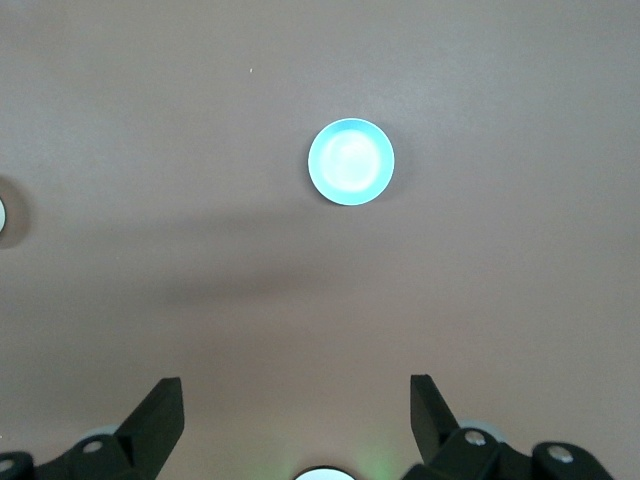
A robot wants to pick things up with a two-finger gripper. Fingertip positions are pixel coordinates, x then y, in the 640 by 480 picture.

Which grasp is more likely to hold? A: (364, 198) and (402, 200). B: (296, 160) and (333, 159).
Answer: B

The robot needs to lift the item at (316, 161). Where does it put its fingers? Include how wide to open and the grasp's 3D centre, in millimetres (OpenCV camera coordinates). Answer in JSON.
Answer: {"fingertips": [[339, 208], [344, 185]], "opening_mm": 35, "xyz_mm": [30, -67, 584]}

